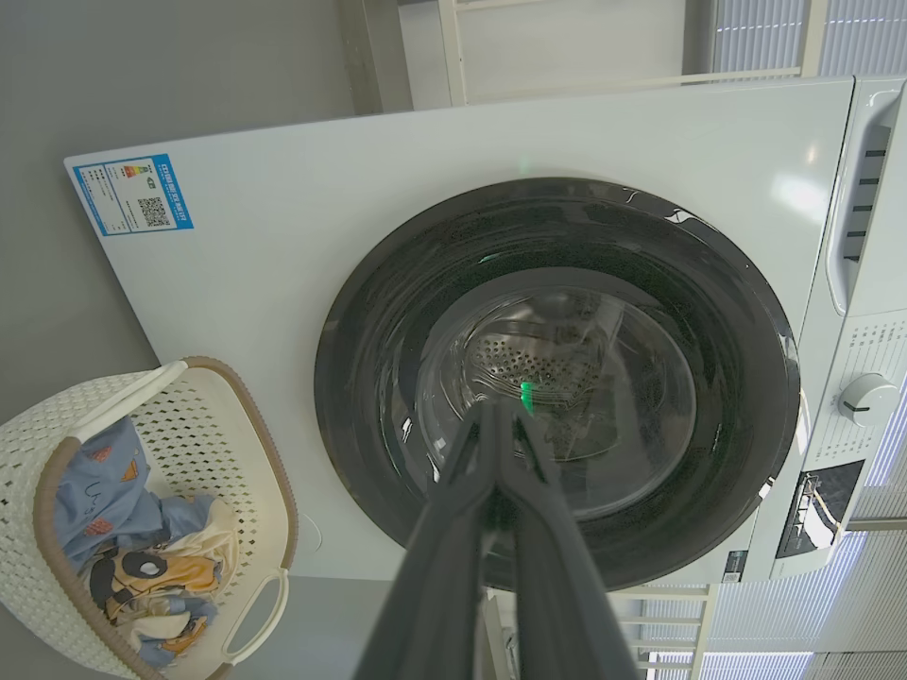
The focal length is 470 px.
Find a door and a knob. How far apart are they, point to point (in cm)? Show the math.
Door: pixel (378, 379), depth: about 43.6 cm
Knob: pixel (867, 400), depth: about 43.2 cm
Offset across the image: about 46.0 cm
Depth offset = 43.6 - 43.2 = 0.4 cm
Total distance = sqrt(offset across the image^2 + depth offset^2) = sqrt(46.0^2 + 0.4^2) = 46.0 cm
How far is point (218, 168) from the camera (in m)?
0.381
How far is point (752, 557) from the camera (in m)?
0.556
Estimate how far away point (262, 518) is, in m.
0.527
